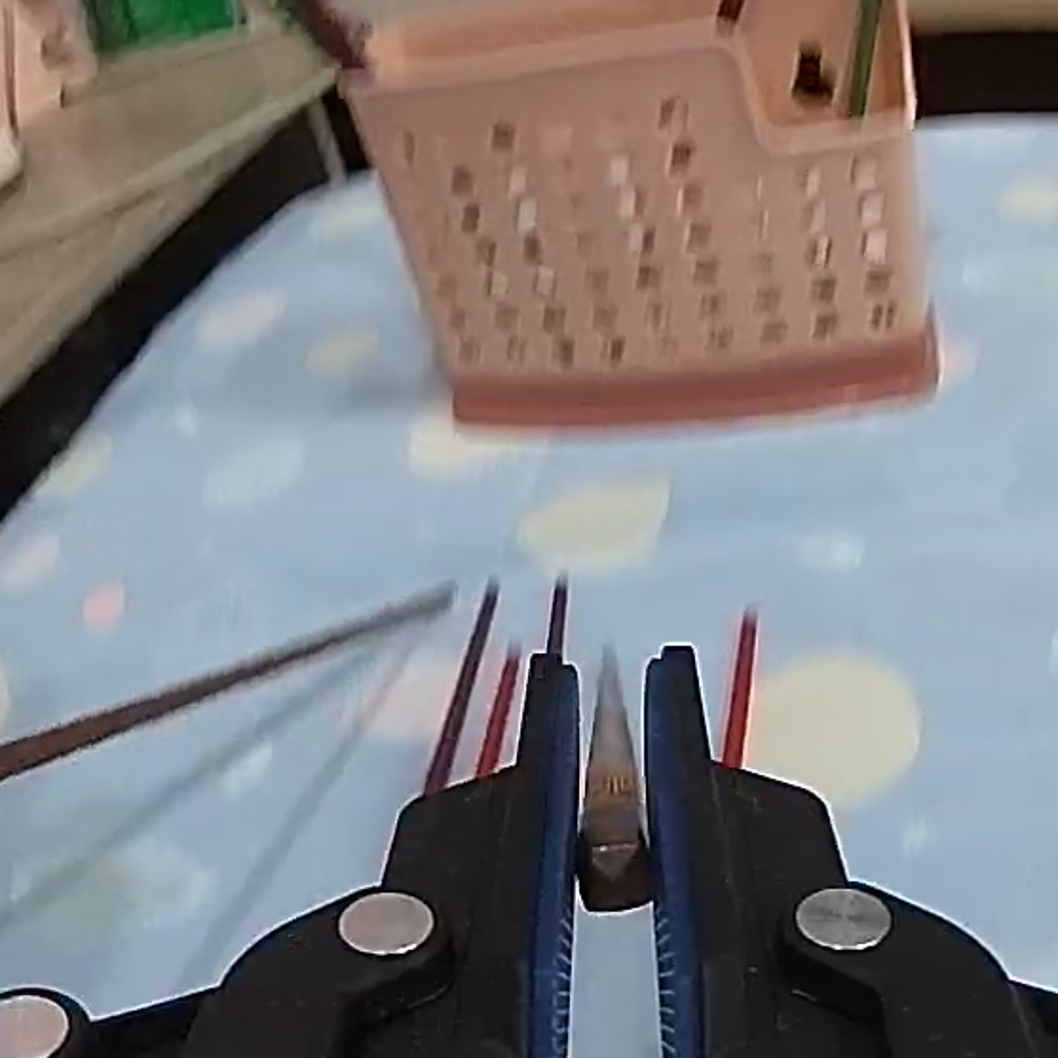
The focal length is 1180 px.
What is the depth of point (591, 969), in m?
0.266
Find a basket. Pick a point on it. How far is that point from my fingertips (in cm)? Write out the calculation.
Where the fingertips would meet: at (625, 728), depth ≈ 12.9 cm
Basket: at (633, 236), depth ≈ 39.2 cm
Forward = object depth - fingertip depth = 39.2 - 12.9 = 26.3 cm
Right of the fingertips ≈ 0.5 cm
Down from the fingertips ≈ -9.2 cm
Straight-line distance = √(forward² + right² + down²) = √(26.3² + 0.5² + (-9.2)²) = 27.9 cm
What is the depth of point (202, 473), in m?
0.472
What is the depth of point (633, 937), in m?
0.273
